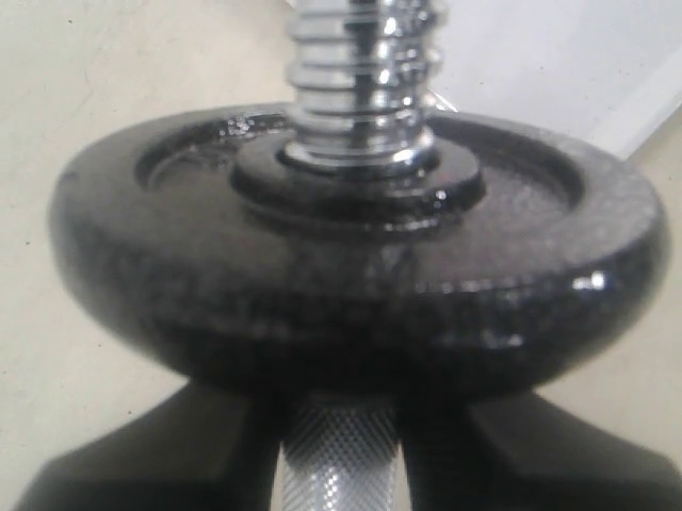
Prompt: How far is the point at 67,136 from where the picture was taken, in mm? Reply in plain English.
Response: From the lens, the point at 67,136 is about 278 mm away.

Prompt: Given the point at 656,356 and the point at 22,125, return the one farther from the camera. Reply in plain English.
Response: Seen from the camera, of the point at 656,356 and the point at 22,125 the further one is the point at 22,125.

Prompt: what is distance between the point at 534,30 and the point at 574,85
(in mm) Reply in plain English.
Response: Measured point to point, the point at 534,30 and the point at 574,85 are 33 mm apart.

